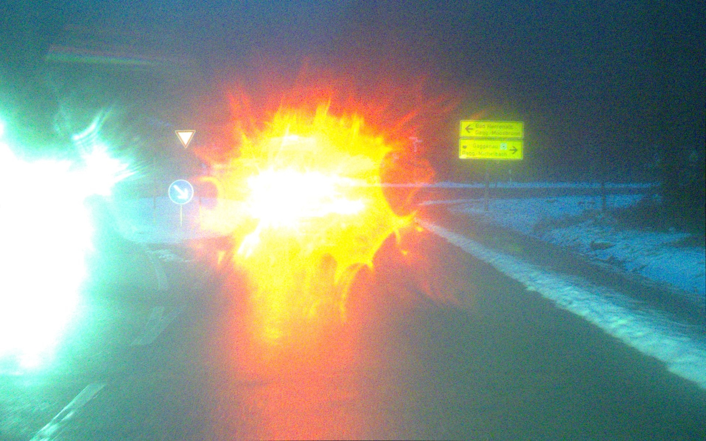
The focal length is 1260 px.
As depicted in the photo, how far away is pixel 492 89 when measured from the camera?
43.6 m

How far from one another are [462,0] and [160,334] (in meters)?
32.5

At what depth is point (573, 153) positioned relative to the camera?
1704 inches

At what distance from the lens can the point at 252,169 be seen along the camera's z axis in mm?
30874

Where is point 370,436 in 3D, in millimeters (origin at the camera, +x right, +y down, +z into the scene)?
(117, 1308, 7536)

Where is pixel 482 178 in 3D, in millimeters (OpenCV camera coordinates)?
(4581, -1289, 43796)

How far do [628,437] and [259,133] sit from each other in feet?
78.1

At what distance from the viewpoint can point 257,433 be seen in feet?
25.1

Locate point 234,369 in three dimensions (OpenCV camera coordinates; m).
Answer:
(-0.94, 1.24, 10.20)

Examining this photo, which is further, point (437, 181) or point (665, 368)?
point (437, 181)

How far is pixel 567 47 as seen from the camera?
43.2 m

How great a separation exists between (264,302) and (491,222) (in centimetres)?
2844

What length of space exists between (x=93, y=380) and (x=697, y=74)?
80.1ft

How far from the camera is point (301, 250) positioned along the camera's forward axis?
23392 millimetres

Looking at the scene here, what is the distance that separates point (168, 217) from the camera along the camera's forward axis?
30742 mm

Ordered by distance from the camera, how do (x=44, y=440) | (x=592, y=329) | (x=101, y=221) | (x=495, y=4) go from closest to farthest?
(x=44, y=440) → (x=592, y=329) → (x=101, y=221) → (x=495, y=4)

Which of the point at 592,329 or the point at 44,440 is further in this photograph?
the point at 592,329

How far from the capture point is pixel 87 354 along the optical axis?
11128 millimetres

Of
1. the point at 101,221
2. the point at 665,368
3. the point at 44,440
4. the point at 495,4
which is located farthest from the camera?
the point at 495,4

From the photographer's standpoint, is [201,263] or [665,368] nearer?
[665,368]

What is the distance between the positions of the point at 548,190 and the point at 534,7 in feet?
20.4

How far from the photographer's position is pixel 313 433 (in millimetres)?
7673

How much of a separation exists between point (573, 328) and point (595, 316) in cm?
119
